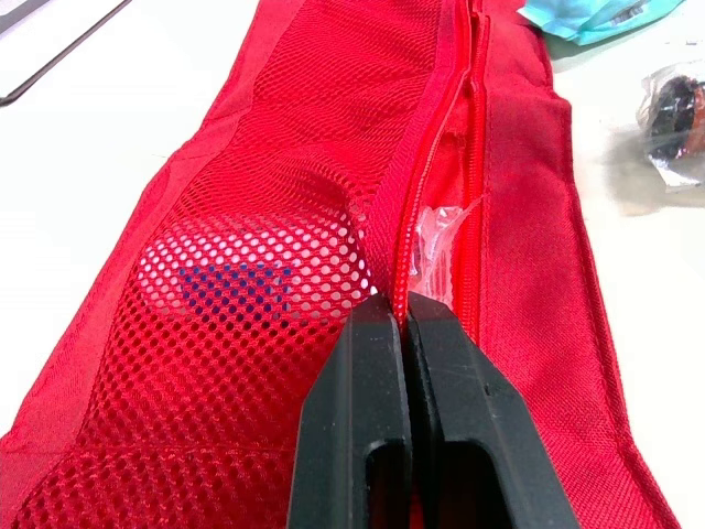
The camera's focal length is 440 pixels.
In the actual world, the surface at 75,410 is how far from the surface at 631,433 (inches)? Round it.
Around 6 inches
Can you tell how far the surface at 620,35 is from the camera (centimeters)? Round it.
Around 22 centimeters
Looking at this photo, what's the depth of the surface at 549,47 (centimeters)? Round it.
Around 23 centimeters
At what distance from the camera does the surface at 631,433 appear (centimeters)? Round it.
Around 11 centimeters
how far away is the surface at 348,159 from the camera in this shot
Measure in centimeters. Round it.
Around 14 centimeters
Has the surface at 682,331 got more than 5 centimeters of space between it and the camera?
Yes
